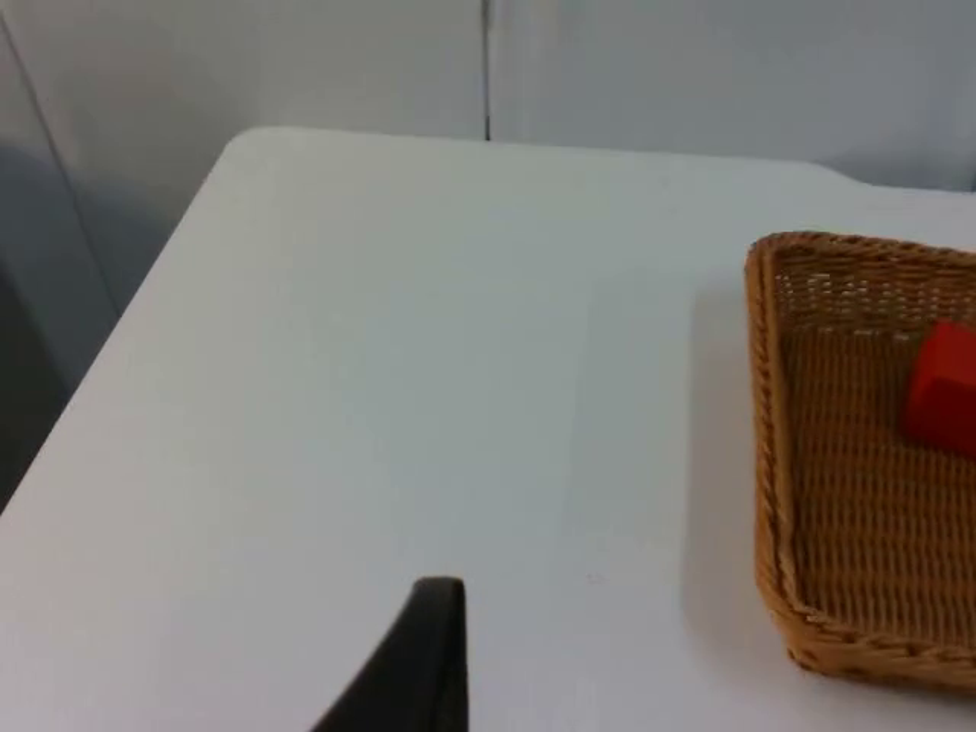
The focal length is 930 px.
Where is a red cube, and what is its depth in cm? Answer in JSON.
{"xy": [946, 389], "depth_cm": 49.7}
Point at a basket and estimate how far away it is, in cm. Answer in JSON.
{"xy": [770, 443], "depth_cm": 46.4}
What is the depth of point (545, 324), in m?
0.61
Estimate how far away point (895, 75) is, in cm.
70.7
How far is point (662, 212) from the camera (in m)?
0.71
